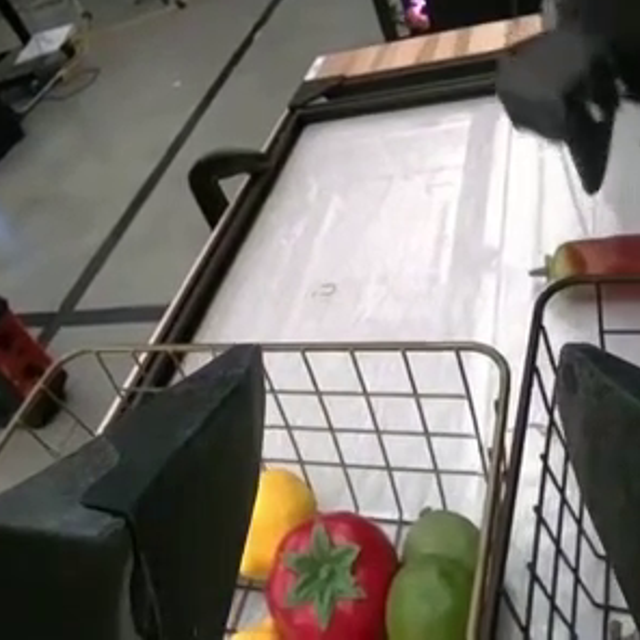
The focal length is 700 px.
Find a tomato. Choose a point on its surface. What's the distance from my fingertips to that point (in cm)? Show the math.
Where the fingertips would meet: at (411, 380), depth ≈ 11.0 cm
Tomato: at (336, 554), depth ≈ 33.9 cm
Forward = object depth - fingertip depth = 33.9 - 11.0 = 22.9 cm
Right of the fingertips ≈ -1.5 cm
Down from the fingertips ≈ 12.5 cm
Distance = sqrt(forward^2 + right^2 + down^2) = sqrt(22.9^2 + (-1.5)^2 + 12.5^2) = 26.1 cm
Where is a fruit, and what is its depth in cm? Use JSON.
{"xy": [284, 502], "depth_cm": 39.8}
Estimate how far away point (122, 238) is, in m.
2.553
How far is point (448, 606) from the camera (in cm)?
30.3
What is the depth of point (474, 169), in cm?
67.1
